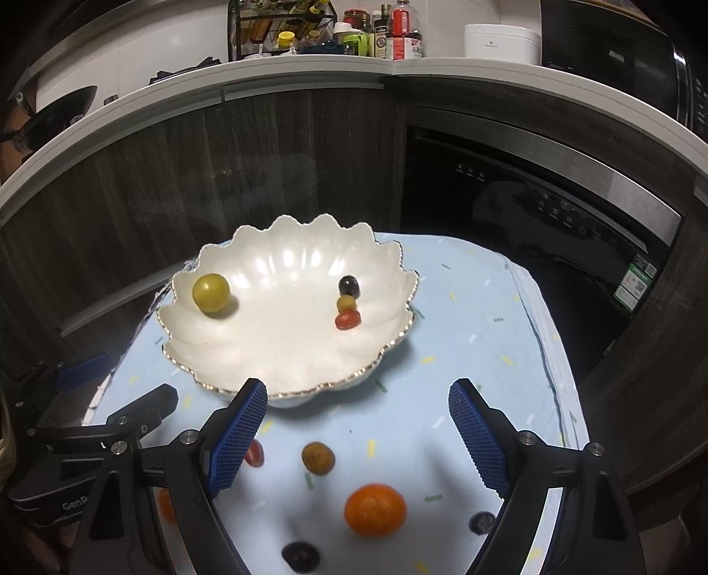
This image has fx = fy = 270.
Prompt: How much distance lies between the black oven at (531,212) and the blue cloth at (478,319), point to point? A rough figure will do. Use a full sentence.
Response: The distance of the black oven at (531,212) from the blue cloth at (478,319) is about 24 cm.

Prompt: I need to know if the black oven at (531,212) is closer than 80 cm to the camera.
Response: Yes.

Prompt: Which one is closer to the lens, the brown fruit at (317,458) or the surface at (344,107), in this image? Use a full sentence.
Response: Depth-wise, of the brown fruit at (317,458) and the surface at (344,107), the nearer is the brown fruit at (317,458).

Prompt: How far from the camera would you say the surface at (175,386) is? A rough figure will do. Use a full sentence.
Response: The camera is separated from the surface at (175,386) by 25 cm.

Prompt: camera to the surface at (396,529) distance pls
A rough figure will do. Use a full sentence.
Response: The camera's distance to the surface at (396,529) comes out to 14 cm.

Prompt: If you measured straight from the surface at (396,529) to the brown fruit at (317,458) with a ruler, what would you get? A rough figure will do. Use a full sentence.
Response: The surface at (396,529) and the brown fruit at (317,458) sit about 8 cm from each other.

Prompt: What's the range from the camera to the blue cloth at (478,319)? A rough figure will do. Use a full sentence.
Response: By my estimate, the blue cloth at (478,319) is 32 cm from the camera.

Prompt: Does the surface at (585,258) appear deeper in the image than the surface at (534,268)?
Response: No.

